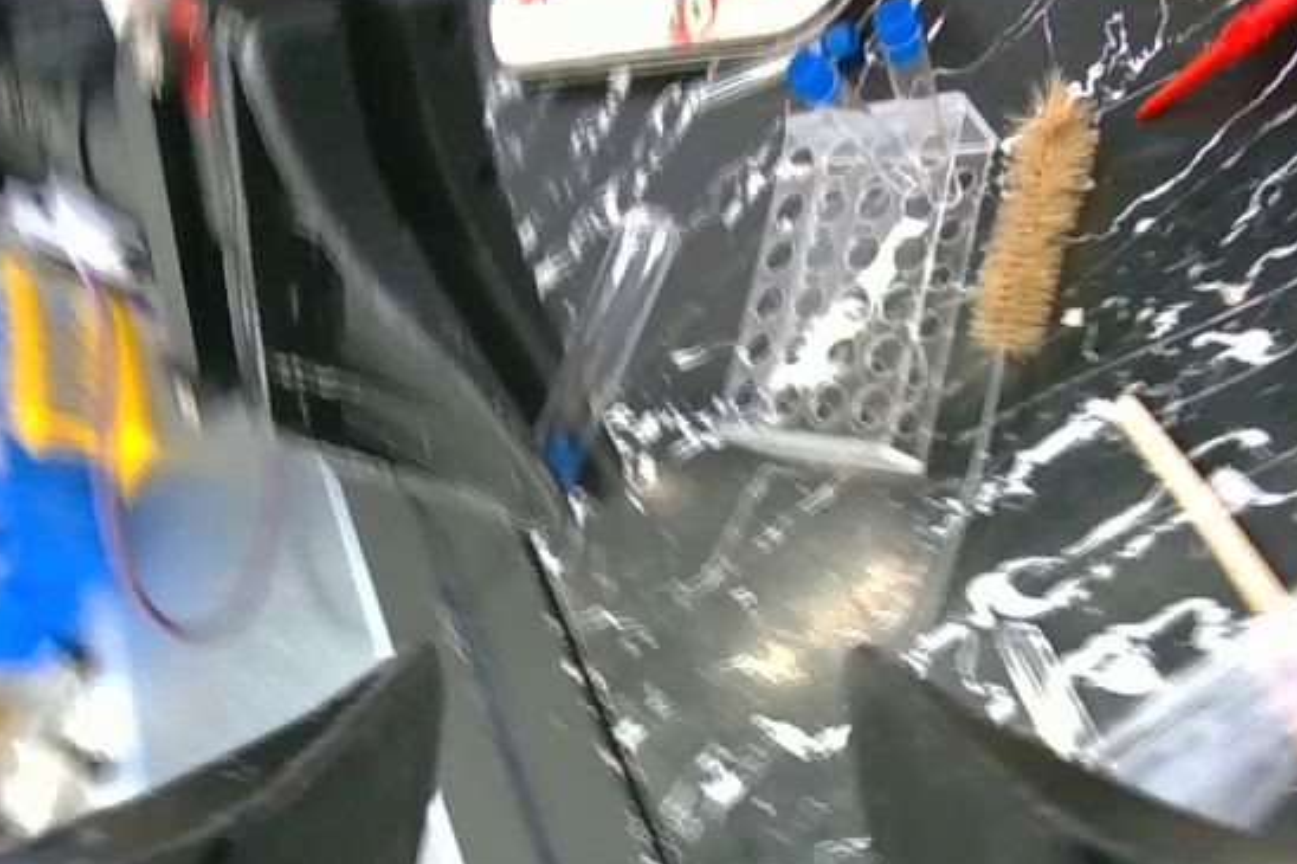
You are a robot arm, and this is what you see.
Question: How long is the small brush near [1047, 181] physically (inches)?
Answer: 3.5

Question: What's the small brush near [1047, 181]'s width (inches)?
Answer: 1.0

Question: Find the depth of the small brush near [1047, 181]. Give it in inches.
Answer: 12.5

